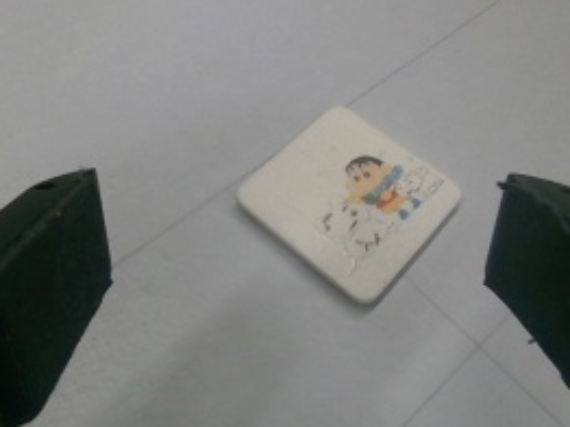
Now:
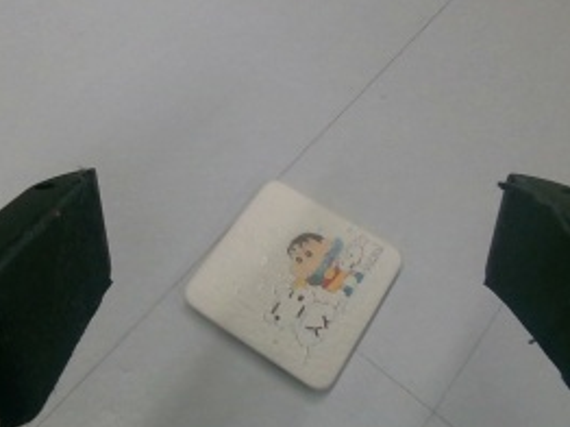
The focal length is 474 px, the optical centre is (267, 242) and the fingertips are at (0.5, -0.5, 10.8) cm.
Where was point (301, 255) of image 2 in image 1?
[359, 174]
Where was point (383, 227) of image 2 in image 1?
[445, 164]
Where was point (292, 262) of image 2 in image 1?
[349, 179]
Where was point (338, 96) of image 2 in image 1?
[412, 44]
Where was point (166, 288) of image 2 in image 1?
[217, 190]
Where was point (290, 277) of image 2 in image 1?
[345, 193]
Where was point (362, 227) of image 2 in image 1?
[423, 159]
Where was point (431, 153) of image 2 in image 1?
[502, 106]
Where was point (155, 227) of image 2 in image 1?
[215, 134]
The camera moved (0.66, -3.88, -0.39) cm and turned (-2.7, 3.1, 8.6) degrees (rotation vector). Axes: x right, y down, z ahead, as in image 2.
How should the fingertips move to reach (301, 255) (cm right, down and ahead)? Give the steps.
In image 1: (359, 174)
Lens distortion: small
Corrected for the turn = (359, 174) rotated by (2.7, -3.1, -8.6) degrees = (321, 141)
Disparity in y = 141 - 255 = -114 px
Pixels from centre = 141 - 242 = -101 px
Depth = (focal length * move down - pixels from centre * move ahead) / disparity = (474 * (-3.88) - (-101) * (-0.39)) / (-114) = (-1839.12 - 39.39) / (-114) = -1878.51 / (-114) = 16.5 cm
Right of the camera = (x - centre x) * depth / focal length = (301 - 267) * 16.5 / 474 = 1.2 cm
Down from the camera = (y - centre y) * depth / focal length = (255 - 242) * 16.5 / 474 = 0.5 cm
Offset = (right, down, depth) - fingertips = (1.2, 0.5, 16.5) - (0.5, -0.5, 10.8) = (0.7, 1.0, 5.7) cm
Between the fingers? no
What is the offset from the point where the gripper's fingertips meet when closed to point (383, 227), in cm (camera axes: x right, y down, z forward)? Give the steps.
In image 1: (445, 164)
Lens distortion: small
Corrected for the turn = (445, 164) rotated by (2.7, -3.1, -8.6) degrees = (403, 119)
Disparity in y = 119 - 227 = -108 px
Pixels from centre = 119 - 242 = -123 px
Depth = (focal length * move down - pixels from centre * move ahead) / disparity = (474 * (-3.88) - (-123) * (-0.39)) / (-108) = (-1839.12 - 47.97) / (-108) = -1887.09 / (-108) = 17.5 cm
Right of the camera = (x - centre x) * depth / focal length = (383 - 267) * 17.5 / 474 = 4.3 cm
Down from the camera = (y - centre y) * depth / focal length = (227 - 242) * 17.5 / 474 = -0.6 cm
Offset = (right, down, depth) - fingertips = (4.3, -0.6, 17.5) - (0.5, -0.5, 10.8) = (3.8, -0.1, 6.7) cm
Between the fingers? no
